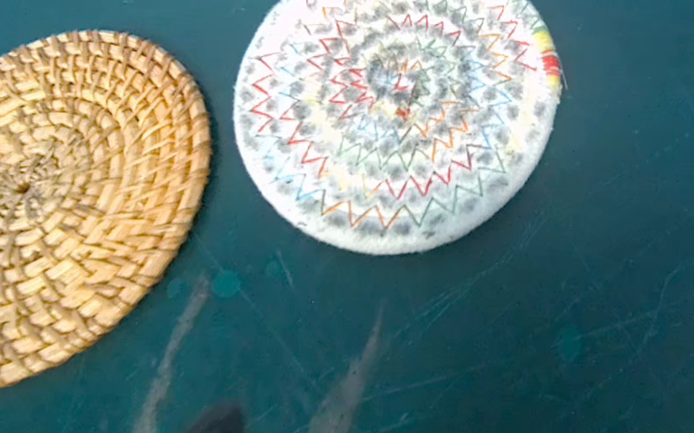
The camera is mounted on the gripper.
the point at (76, 147) depth value = 0.213 m
which nearer the point at (4, 419) vs the point at (682, 373) = the point at (682, 373)
camera-to-point at (567, 236) distance = 0.163 m
front-most of the point at (381, 147), the point at (17, 153) = the point at (381, 147)
